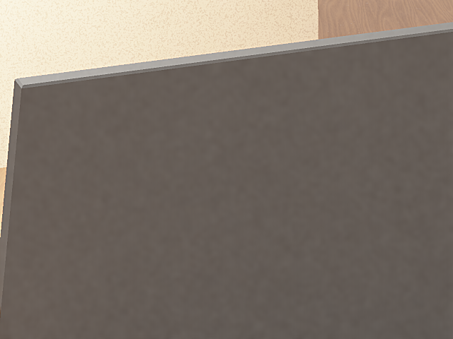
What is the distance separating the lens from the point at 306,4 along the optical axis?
1563 millimetres

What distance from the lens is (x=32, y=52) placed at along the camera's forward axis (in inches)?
57.80

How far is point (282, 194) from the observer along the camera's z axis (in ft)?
3.017

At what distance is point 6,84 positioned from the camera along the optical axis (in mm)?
1465

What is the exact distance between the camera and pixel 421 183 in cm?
96.1

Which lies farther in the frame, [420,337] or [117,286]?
[420,337]

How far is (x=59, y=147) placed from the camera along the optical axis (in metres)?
0.840

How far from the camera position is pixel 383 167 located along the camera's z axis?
3.091 feet

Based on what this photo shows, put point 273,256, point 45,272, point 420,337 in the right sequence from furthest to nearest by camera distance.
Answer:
point 420,337
point 273,256
point 45,272

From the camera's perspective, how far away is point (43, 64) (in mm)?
1474

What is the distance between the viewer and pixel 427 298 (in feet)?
3.318

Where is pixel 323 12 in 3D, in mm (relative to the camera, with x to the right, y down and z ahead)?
(107, -173, 2093)

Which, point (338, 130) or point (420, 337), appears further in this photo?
point (420, 337)

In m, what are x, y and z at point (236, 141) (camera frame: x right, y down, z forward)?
(0.005, -0.013, 0.887)

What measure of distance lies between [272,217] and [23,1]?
0.580 metres

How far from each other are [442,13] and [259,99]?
122.1 cm

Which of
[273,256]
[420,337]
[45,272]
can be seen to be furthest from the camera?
[420,337]

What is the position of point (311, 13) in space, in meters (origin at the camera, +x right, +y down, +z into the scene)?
(0.069, -0.128, 1.567)

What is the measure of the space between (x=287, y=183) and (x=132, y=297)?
0.092 meters

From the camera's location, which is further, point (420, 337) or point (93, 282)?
point (420, 337)

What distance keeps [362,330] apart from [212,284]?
0.108 metres

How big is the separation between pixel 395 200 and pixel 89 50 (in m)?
0.574

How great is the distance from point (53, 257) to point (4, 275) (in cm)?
2.4
